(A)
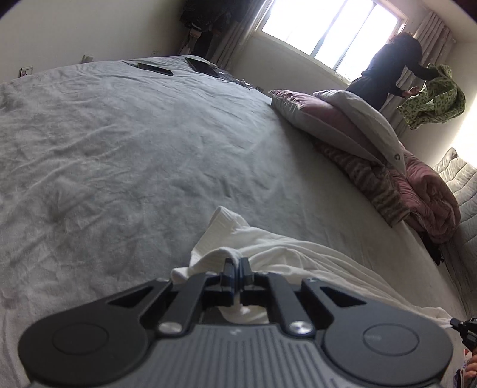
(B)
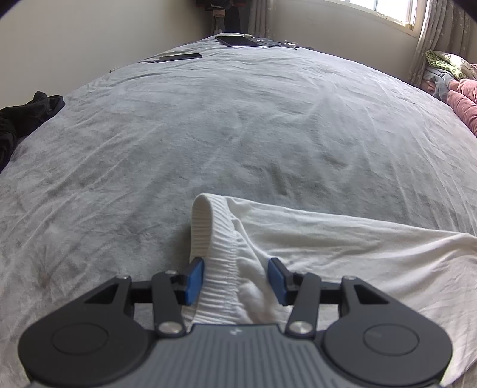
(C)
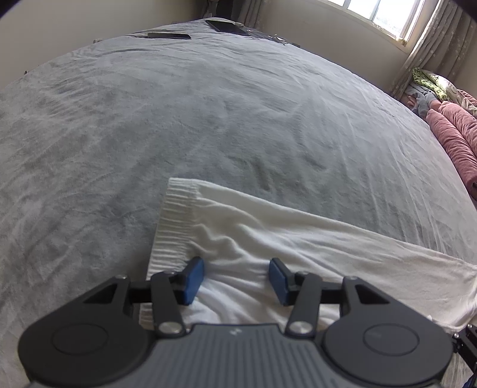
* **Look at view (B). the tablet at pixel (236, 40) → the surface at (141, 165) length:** 1.103 metres
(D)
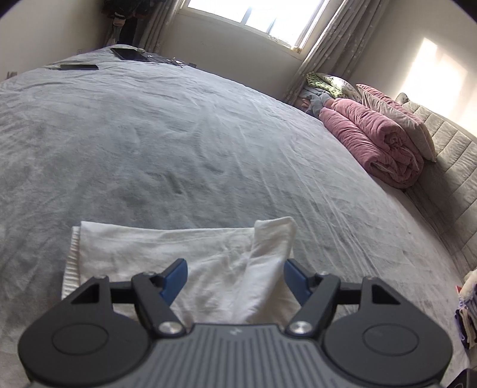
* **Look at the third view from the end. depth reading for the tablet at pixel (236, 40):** 0.939 metres
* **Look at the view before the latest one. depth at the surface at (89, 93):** 0.277 metres
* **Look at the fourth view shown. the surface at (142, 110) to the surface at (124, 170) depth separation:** 0.162 metres
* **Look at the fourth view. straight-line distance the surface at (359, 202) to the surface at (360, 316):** 0.596 metres
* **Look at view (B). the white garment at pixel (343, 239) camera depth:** 0.181 metres
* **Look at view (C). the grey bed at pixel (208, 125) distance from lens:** 0.275 metres
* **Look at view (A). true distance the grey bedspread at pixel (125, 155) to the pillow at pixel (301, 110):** 0.659 metres
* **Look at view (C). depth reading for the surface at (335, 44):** 1.551 metres
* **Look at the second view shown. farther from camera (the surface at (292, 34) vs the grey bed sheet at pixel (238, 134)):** the surface at (292, 34)
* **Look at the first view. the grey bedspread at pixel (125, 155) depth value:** 0.313 metres
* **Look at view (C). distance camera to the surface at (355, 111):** 0.488 metres
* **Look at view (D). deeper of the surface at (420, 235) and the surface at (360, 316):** the surface at (420, 235)
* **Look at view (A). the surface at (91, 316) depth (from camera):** 0.057 metres
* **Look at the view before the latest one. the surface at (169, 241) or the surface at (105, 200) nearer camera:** the surface at (169, 241)
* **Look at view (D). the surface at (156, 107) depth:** 0.476 metres
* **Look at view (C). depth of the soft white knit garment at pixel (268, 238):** 0.169 metres
